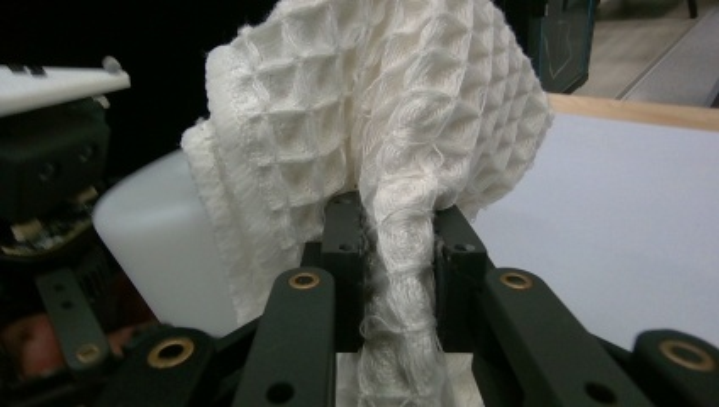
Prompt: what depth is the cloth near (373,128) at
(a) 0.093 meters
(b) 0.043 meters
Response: (a)

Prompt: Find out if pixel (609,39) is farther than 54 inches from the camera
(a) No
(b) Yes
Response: (b)

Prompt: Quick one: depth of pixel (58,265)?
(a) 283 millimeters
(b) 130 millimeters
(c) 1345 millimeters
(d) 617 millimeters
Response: (b)

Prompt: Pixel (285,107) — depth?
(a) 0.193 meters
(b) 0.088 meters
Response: (b)

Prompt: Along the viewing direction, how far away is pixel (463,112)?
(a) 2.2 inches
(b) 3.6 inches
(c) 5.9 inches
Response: (b)

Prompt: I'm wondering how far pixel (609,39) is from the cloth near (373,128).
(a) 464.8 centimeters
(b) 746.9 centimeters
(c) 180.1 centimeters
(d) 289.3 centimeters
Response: (d)

